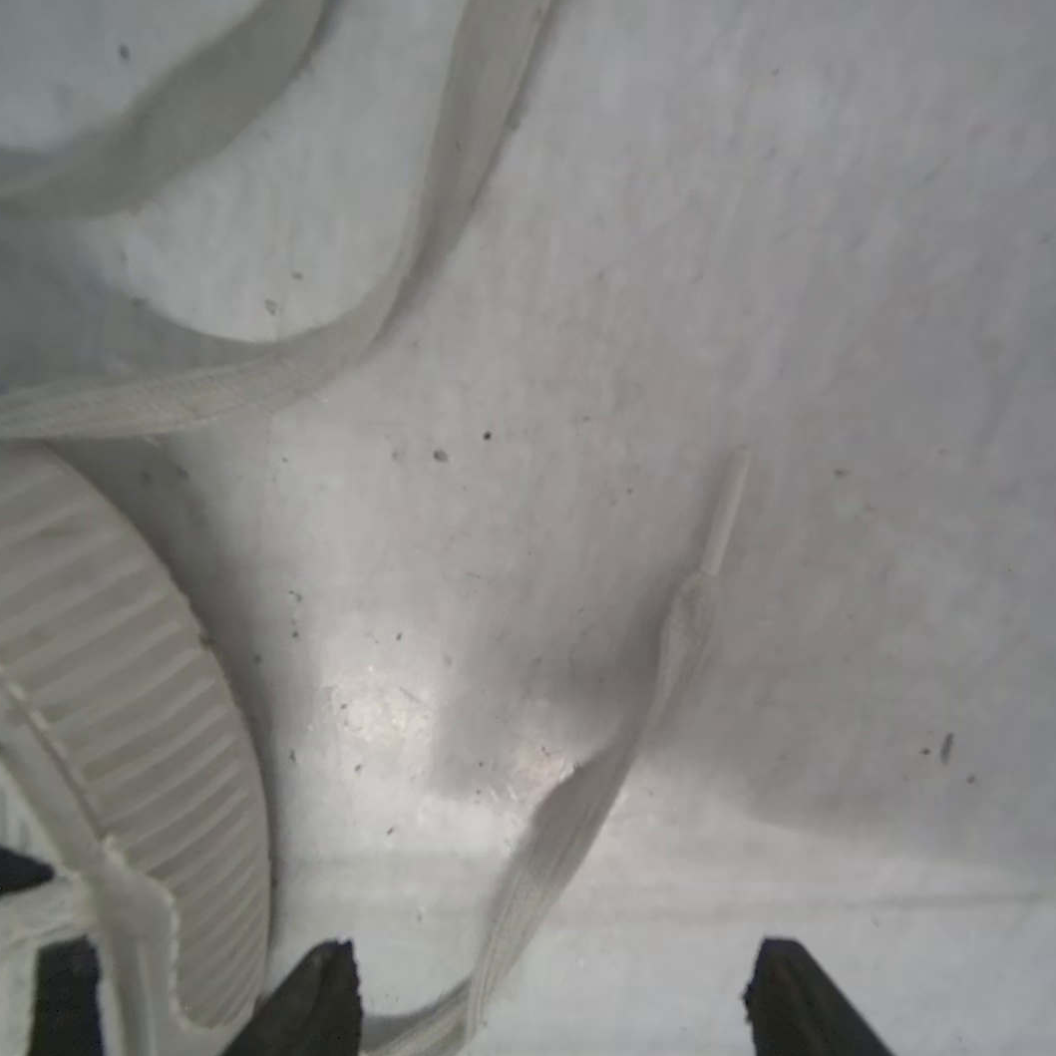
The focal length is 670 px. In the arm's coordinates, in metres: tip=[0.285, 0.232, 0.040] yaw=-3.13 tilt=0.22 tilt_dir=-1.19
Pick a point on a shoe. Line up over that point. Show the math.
Shoe: pixel (15, 950)
Where the gripper would land: (574, 858)
Error right in the picture: about -0.070 m
Error up in the picture: about 0.010 m (measured in the arm's xy plane; from this camera angle, the point appears below the landing spot)
Picture right, in the arm's axes = (cos(yaw), sin(yaw)) = (cos(-3.13), sin(-3.13)) = (-1.000, -0.012)
Picture up, in the arm's axes = (-sin(yaw), cos(yaw)) = (0.012, -1.000)
Move = error right * picture right + error up * picture up = -0.070 * (-1.000, -0.012) + 0.010 * (0.012, -1.000) = (0.070, -0.009) m
New position = tip + move = (0.285, 0.232) + (0.070, -0.009) = (0.355, 0.223) m
Distance to move = sqrt(0.070^2 + (-0.009)^2) = 0.071 m
Lined up already (within 0.02 m)? 0.071 >= 0.02, so no
